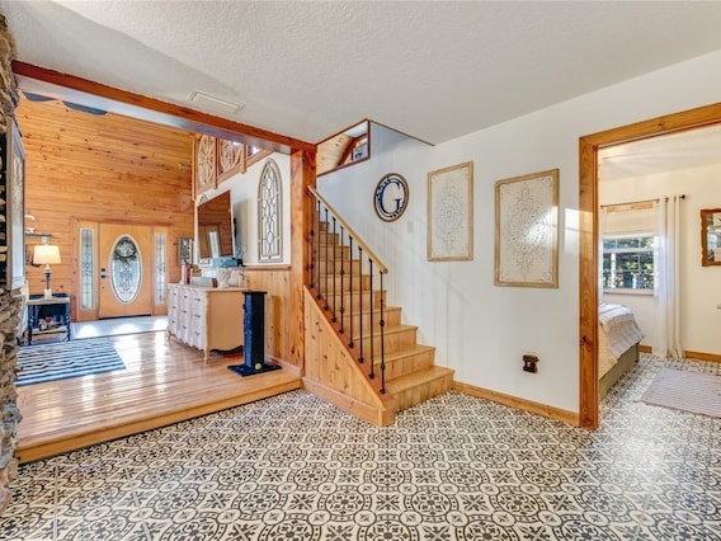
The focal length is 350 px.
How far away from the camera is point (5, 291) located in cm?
195

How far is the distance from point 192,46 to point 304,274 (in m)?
2.03

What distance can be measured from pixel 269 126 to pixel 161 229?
659cm

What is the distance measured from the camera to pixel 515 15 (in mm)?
1699

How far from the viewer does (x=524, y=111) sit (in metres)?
2.78

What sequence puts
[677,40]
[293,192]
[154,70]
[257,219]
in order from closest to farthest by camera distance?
[677,40] < [154,70] < [293,192] < [257,219]

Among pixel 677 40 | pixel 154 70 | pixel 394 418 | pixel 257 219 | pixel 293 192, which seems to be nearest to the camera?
pixel 677 40

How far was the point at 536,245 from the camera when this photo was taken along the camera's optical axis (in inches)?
110

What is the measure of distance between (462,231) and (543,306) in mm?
1020

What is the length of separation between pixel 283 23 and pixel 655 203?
219 inches

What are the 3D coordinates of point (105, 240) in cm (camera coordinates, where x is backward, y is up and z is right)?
(-793, 66, -555)

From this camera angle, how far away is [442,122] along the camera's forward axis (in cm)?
302

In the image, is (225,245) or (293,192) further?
(225,245)

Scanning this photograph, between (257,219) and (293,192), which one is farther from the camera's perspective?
(257,219)

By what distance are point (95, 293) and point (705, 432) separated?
32.3ft

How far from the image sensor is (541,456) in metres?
2.14

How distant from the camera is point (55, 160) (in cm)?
725

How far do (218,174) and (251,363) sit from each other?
363 cm

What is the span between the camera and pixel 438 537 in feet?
4.98

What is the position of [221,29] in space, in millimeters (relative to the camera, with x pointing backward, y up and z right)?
(-1873, 1270, -726)

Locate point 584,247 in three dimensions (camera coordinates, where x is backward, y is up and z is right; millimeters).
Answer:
(-2506, 177, 1678)

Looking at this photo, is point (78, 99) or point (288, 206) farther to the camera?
point (288, 206)

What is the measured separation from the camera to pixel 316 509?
1.73 metres
